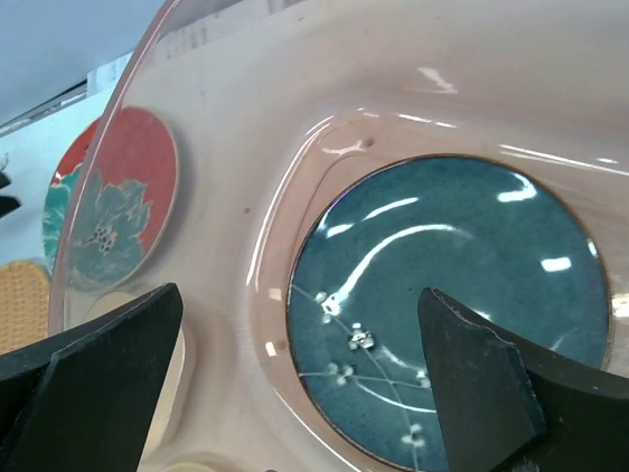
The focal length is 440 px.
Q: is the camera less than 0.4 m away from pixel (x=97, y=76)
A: no
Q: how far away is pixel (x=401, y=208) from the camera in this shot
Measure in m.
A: 0.324 m
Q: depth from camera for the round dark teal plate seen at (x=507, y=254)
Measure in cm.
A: 28.3 cm
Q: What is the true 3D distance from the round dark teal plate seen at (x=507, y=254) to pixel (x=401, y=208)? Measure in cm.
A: 8.0 cm
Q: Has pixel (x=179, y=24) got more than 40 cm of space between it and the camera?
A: yes
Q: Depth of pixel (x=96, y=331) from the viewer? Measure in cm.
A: 9.9 cm
